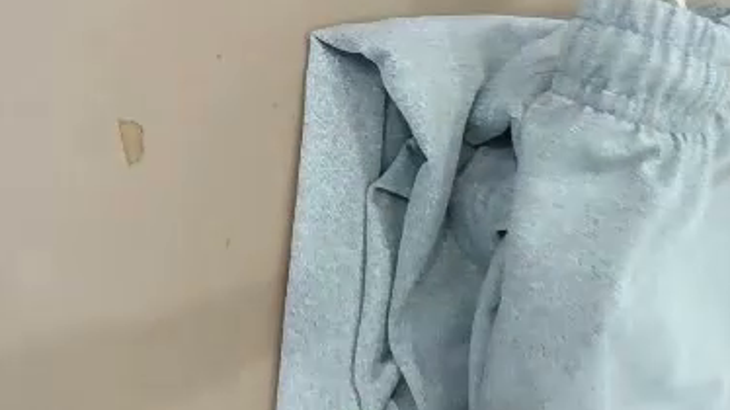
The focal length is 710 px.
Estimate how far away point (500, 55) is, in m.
0.264
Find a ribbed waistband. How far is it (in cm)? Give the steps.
Pixel: (650, 61)
Edge pixels: (664, 127), (678, 7)
Apparent size = √((678 - 664)² + (127 - 7)²) = 121 px
True size ≈ 4.0 cm
Depth = focal length × true size / apparent size = 710 × 4.0 / 121 = 23.5 cm
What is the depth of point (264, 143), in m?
0.207
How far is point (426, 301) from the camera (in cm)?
24.8
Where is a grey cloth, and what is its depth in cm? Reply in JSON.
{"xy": [543, 256], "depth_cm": 22.1}
